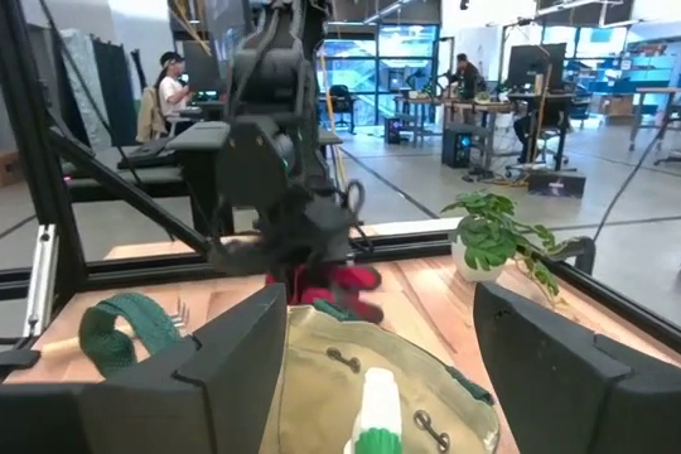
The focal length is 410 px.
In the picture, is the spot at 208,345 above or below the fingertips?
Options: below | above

below

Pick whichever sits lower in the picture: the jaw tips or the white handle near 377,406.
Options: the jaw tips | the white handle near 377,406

the white handle near 377,406

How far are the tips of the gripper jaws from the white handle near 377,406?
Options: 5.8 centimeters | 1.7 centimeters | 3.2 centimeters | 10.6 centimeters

5.8 centimeters

